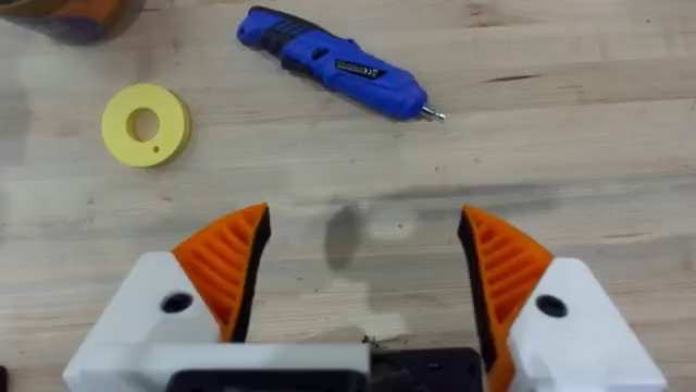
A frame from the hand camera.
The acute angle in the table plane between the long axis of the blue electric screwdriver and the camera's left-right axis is 29°.
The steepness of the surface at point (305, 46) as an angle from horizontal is 8°.
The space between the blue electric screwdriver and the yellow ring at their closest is 9cm.
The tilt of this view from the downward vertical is 3°.
